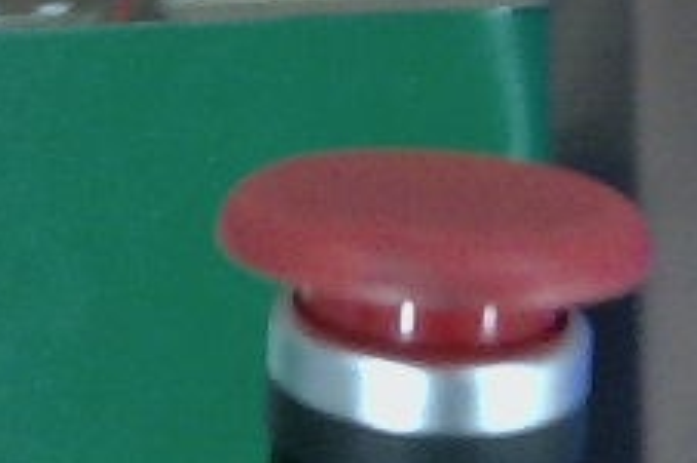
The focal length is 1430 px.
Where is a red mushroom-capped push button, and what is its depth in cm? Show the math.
Location: (433, 257)
Edges: (232, 256), (649, 256)
Size in the image = 649 - 232 = 417 px
Actual size: about 3.9 cm
Distance = focal length * actual size / size in the image = 1430 * 3.9 / 417 = 13.4 cm
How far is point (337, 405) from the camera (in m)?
0.13
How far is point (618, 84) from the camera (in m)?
0.36
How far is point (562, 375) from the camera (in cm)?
13.5
